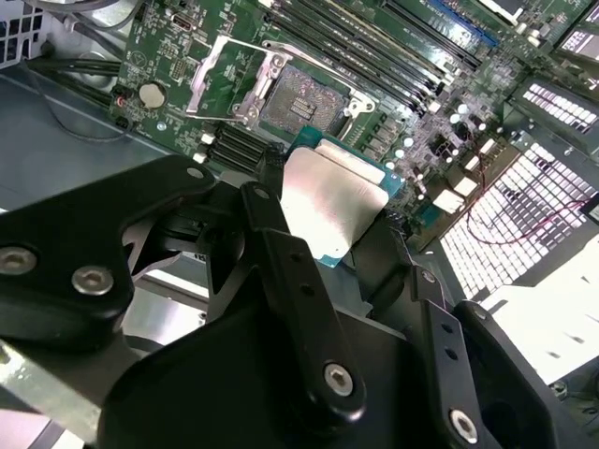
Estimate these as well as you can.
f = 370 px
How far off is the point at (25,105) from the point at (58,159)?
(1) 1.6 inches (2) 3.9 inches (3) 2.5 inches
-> 3
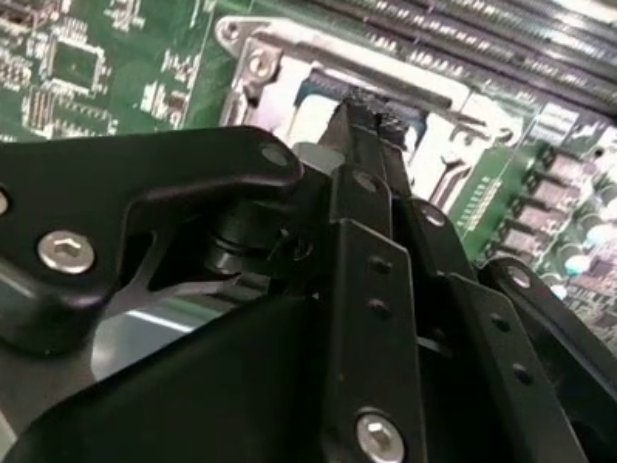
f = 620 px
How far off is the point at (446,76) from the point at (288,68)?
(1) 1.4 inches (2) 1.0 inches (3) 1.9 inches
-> 3
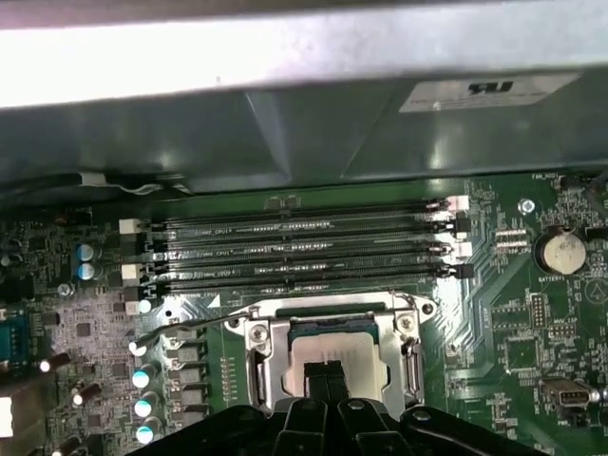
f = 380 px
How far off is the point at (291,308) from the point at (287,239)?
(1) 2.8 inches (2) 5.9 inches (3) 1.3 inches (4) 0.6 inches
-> 3
